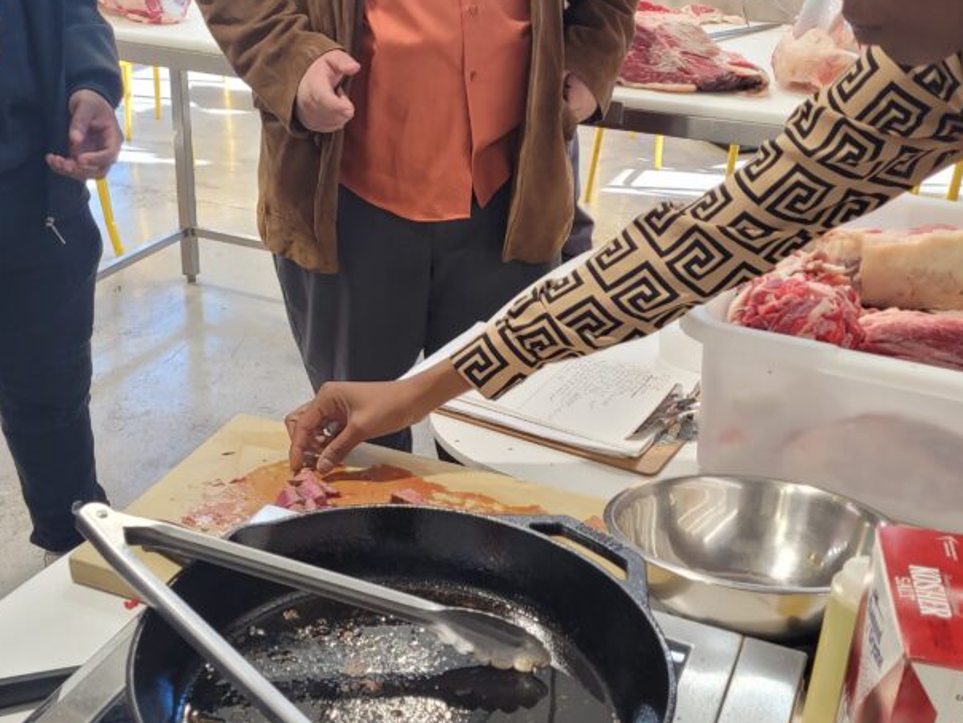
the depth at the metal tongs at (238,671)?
Around 0.85 m.

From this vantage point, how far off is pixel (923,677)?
Somewhere near 0.83 m.

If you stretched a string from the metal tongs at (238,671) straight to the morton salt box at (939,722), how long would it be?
Estimated: 0.40 m.

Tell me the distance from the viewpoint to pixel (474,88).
Around 1.93 m.

